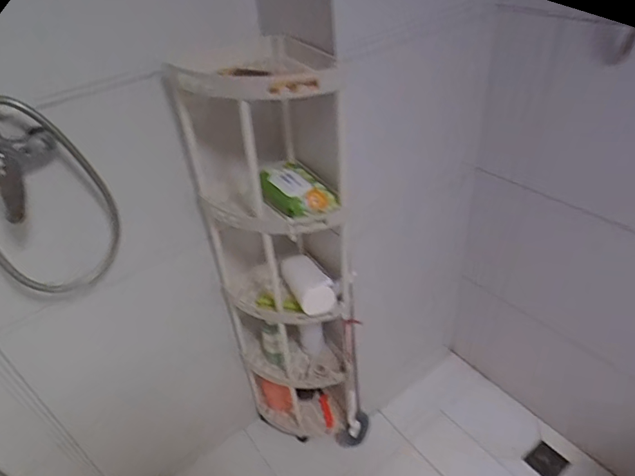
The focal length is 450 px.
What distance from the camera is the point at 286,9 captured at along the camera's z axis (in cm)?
80.6

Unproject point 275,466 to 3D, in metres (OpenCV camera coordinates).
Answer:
(-0.137, 0.739, 1.465)

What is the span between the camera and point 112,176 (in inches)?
42.74

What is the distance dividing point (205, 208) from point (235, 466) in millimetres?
937

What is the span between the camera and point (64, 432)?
3.717ft

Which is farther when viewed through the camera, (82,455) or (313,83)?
(82,455)

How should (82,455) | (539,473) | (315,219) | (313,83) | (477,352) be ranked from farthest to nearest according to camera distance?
(477,352)
(539,473)
(82,455)
(315,219)
(313,83)

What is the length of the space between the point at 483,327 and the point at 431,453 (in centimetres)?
44.2

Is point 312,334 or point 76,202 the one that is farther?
point 312,334

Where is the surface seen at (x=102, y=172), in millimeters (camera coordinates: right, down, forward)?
(-507, -156, 1069)

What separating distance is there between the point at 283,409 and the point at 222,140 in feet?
3.20

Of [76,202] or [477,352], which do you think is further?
[477,352]

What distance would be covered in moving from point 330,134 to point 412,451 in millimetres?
1084

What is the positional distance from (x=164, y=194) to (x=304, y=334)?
580mm

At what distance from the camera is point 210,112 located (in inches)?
36.43

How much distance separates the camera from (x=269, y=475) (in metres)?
1.45

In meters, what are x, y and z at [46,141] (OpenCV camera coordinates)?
(-0.461, -0.165, 0.769)

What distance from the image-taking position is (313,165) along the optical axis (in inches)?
42.50

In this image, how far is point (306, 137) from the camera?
1001 millimetres

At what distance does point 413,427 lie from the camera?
1528 mm

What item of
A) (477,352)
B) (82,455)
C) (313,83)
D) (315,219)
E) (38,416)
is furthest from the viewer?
(477,352)

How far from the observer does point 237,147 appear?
973 millimetres

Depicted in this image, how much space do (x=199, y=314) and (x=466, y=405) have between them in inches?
38.08
